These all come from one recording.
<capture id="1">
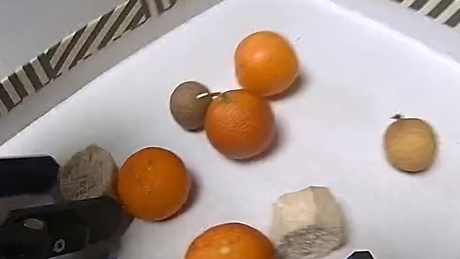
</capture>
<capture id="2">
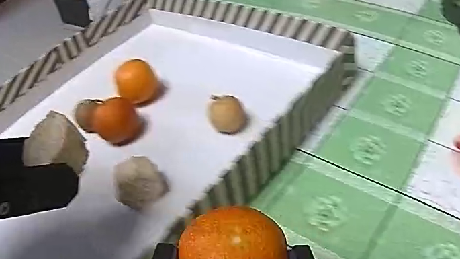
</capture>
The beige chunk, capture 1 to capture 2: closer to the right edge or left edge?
left edge
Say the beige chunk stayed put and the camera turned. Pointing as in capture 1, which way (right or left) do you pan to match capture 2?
right
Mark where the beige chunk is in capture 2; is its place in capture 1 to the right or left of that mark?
right
